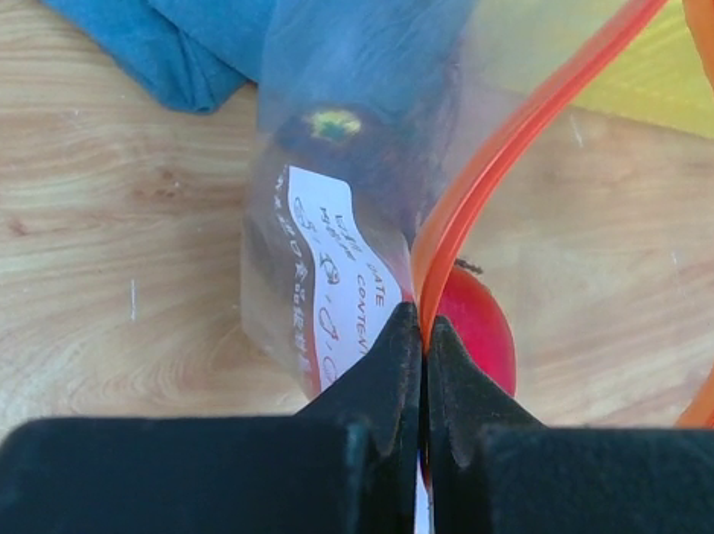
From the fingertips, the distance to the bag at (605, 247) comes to 359 millimetres.
